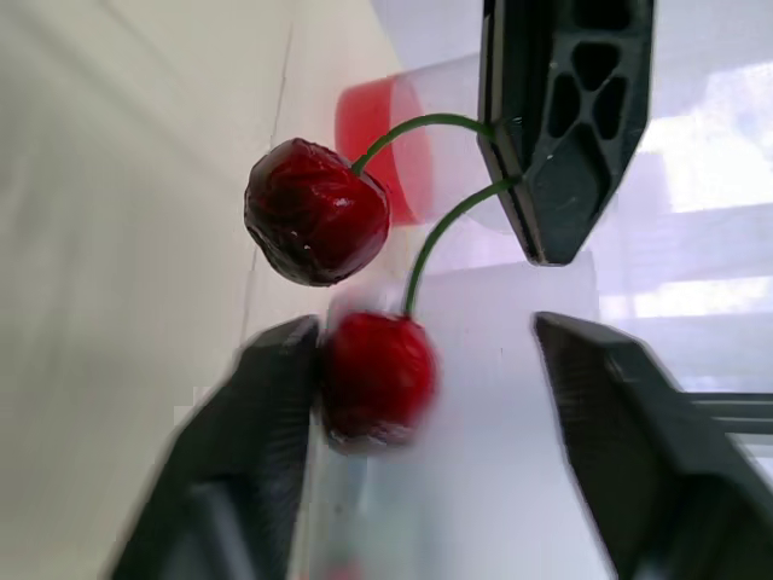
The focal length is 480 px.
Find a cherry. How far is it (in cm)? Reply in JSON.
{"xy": [315, 216], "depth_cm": 9.4}
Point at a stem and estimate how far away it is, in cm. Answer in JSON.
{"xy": [487, 132], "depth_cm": 9.3}
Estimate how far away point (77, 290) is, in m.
0.207
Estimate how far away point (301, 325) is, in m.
0.101
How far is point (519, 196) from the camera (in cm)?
8.9
